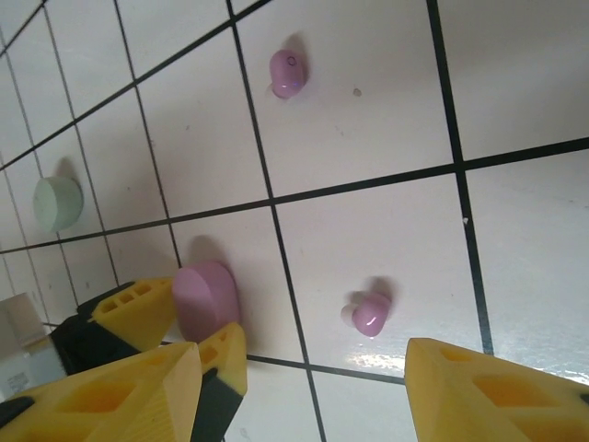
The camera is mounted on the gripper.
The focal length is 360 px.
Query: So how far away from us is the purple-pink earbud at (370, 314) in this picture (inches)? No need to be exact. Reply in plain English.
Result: That's 7 in.
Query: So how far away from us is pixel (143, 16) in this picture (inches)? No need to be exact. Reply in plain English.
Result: That's 9 in.
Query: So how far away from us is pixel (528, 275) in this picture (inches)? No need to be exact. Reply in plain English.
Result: That's 6 in.
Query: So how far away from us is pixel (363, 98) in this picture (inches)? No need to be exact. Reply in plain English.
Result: That's 6 in.
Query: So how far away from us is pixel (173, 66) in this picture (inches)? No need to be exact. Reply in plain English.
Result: That's 9 in.
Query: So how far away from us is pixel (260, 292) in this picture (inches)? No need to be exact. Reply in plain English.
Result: That's 9 in.
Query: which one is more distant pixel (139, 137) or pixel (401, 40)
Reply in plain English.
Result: Pixel (139, 137) is deeper.
